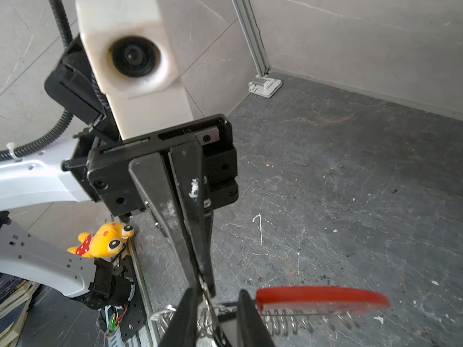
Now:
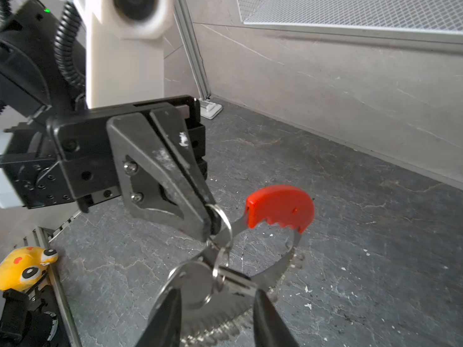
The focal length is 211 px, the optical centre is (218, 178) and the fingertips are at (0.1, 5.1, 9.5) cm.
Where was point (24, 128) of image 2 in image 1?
[86, 134]
